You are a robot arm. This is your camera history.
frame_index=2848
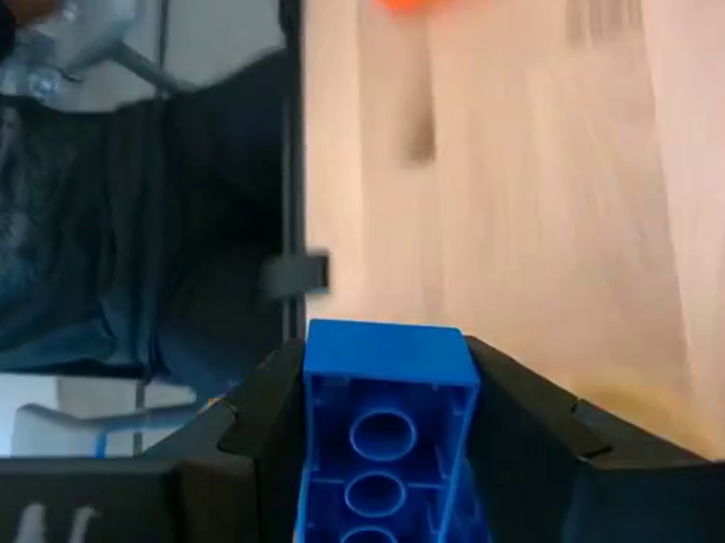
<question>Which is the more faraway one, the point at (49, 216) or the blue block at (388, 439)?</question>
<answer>The farther one is the point at (49, 216).</answer>
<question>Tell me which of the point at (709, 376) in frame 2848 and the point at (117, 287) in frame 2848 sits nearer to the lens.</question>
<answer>The closer one is the point at (709, 376) in frame 2848.</answer>
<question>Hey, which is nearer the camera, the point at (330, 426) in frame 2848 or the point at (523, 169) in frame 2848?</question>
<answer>It looks like the point at (330, 426) in frame 2848 is nearer.</answer>
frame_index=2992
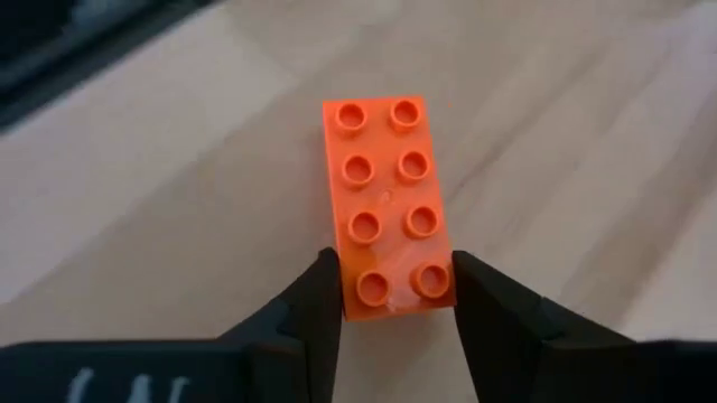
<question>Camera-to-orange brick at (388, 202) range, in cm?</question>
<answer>Estimated at 9.7 cm.</answer>
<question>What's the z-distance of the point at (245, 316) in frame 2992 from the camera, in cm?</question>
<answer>Looks like 10.6 cm.</answer>
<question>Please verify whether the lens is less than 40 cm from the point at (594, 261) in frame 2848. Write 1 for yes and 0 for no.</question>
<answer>1</answer>
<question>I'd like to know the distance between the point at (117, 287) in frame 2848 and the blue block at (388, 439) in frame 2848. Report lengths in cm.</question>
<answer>~50.2 cm</answer>
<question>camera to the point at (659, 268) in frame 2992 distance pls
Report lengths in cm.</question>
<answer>Roughly 12.9 cm from the viewpoint.</answer>
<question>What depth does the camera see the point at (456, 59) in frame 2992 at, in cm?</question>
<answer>I'd estimate 13.9 cm.</answer>
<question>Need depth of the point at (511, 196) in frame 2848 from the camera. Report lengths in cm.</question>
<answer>22.3 cm.</answer>
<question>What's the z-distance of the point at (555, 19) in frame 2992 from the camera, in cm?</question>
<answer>The camera is 15.1 cm from the point at (555, 19) in frame 2992.</answer>
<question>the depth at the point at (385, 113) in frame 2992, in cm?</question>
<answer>It's roughly 10.1 cm from the lens.</answer>
